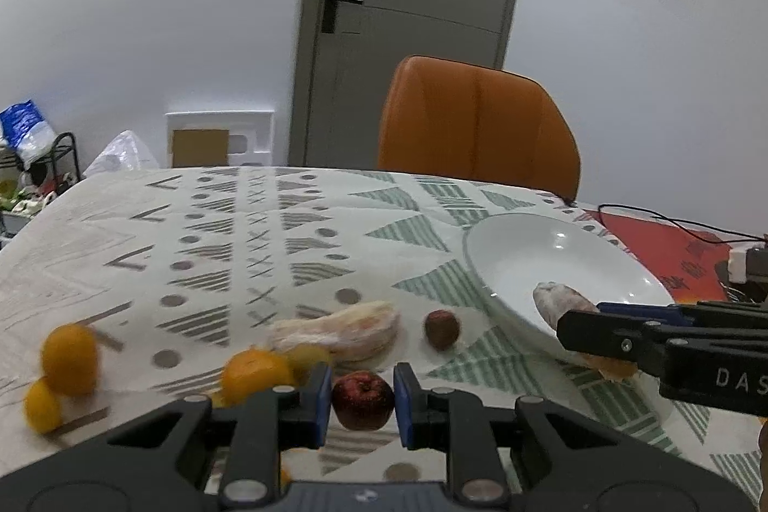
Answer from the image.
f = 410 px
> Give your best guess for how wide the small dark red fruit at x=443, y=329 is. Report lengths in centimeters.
2.4 cm
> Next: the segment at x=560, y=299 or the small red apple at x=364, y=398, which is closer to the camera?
the small red apple
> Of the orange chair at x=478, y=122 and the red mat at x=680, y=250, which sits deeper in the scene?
the orange chair
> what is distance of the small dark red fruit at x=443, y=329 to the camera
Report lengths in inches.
10.2 in
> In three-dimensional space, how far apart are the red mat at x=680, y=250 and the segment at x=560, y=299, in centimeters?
52.7 cm
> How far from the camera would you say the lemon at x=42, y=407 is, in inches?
6.1 in
